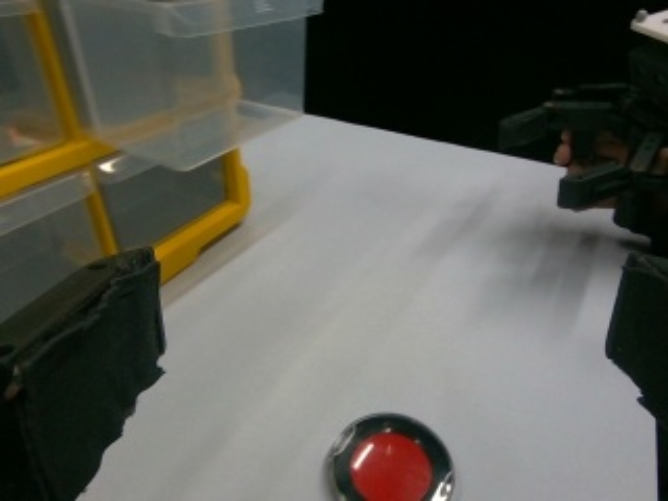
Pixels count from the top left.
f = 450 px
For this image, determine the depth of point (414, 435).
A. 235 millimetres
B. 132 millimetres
A

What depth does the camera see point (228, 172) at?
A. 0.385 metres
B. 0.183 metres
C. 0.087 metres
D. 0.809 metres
A

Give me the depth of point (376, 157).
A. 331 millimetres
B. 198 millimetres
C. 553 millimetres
C

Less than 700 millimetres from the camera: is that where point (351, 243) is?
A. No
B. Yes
B

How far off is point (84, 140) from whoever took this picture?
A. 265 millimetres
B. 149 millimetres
A

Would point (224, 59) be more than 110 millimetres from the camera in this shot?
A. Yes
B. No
A

